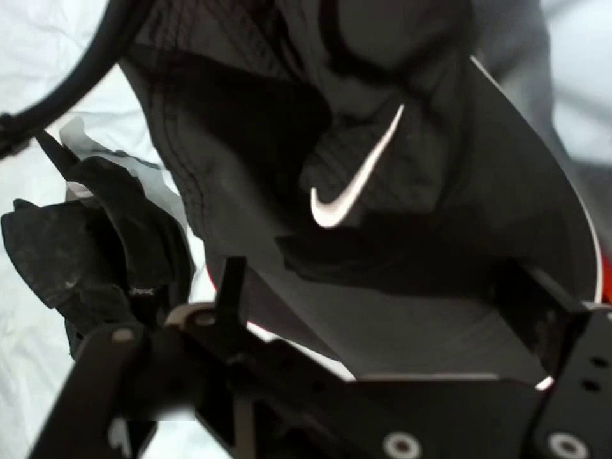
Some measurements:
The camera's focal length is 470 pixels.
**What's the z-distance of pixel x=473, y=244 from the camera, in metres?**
0.17

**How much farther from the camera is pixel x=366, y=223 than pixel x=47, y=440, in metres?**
0.10

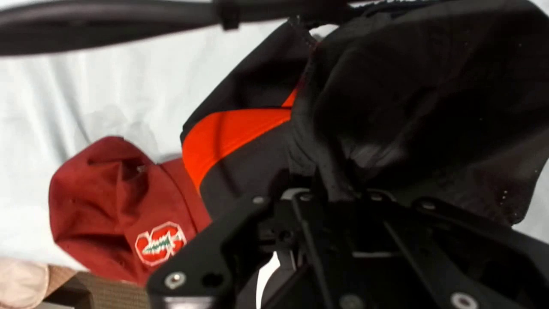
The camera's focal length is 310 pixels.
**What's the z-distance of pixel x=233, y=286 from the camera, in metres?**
0.09

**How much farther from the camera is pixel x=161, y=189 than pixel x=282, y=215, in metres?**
0.24

